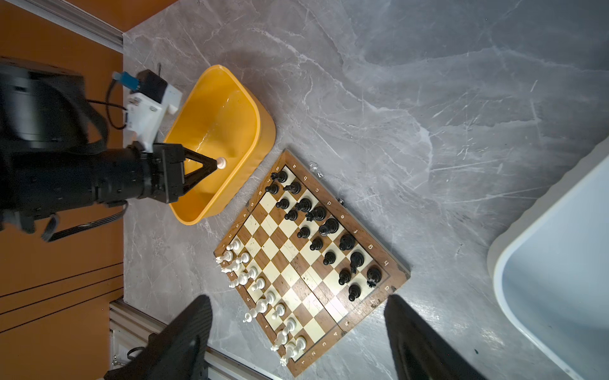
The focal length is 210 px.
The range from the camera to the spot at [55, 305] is 537 millimeters.
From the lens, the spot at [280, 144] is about 362 millimeters away.
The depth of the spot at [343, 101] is 312 millimeters.
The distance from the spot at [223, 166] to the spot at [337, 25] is 279 millimeters.
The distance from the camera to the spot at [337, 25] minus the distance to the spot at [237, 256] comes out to -67 millimeters.
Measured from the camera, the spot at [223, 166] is 383 millimeters away.
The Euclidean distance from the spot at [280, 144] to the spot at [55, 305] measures 699 millimeters.
